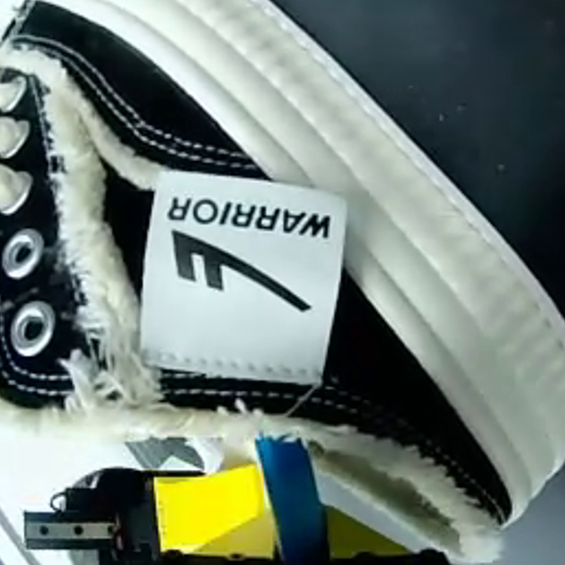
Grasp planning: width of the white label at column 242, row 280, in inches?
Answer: 1.3 in.
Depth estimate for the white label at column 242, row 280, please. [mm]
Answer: 80 mm.
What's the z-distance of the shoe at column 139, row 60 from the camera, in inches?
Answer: 3.6 in.
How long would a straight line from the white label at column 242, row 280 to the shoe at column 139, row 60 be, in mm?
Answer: 63 mm.
